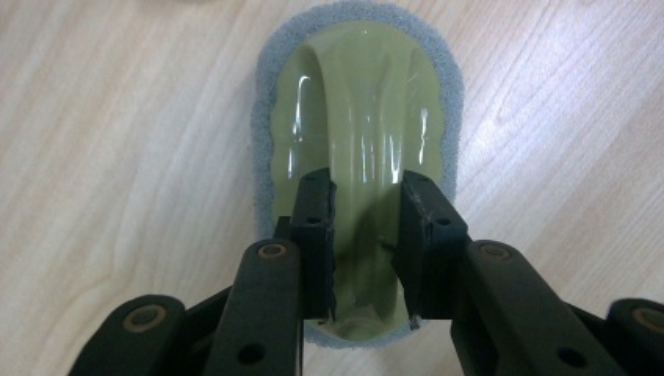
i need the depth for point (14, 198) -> about 17.6 centimetres
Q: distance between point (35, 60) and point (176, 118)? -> about 7.6 centimetres
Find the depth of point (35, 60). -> about 16.6 centimetres
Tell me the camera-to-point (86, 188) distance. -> about 17.3 centimetres
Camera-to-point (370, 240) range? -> about 9.7 centimetres
